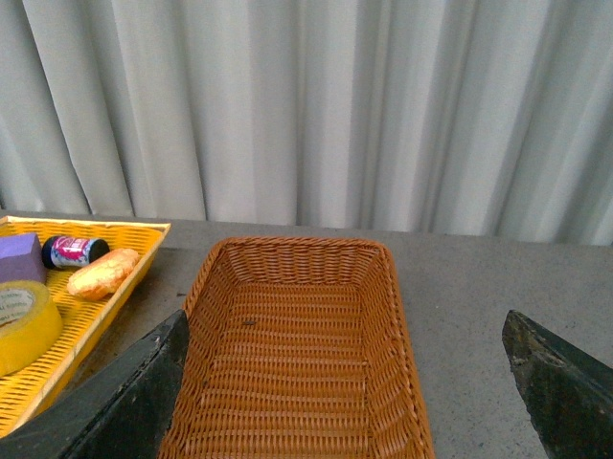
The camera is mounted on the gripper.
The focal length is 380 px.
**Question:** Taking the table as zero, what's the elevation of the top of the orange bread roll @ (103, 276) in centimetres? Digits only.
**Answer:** 5.6

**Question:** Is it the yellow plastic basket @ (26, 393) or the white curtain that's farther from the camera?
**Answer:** white curtain

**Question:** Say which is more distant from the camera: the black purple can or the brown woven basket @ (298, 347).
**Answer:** black purple can

